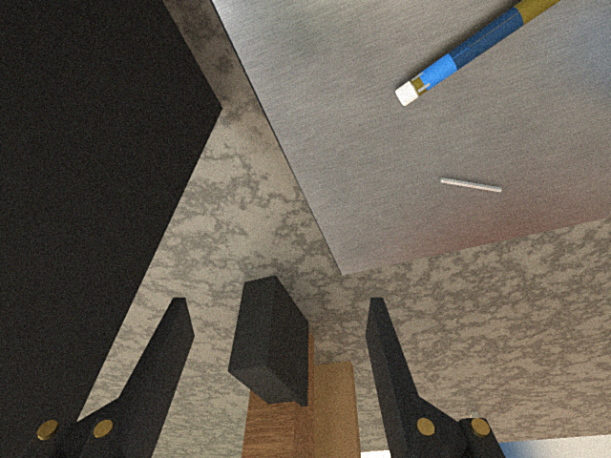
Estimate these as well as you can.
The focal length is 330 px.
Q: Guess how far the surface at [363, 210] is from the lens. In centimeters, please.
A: ~31.1 cm.
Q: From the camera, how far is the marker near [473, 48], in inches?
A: ~8.0 in.
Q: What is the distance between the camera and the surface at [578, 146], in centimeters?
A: ~26.2 cm.
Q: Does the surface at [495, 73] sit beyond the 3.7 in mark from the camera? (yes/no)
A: Yes.
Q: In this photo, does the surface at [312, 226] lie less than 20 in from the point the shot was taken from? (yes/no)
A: No.
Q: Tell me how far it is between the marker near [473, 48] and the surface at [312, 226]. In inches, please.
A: ~45.3 in.
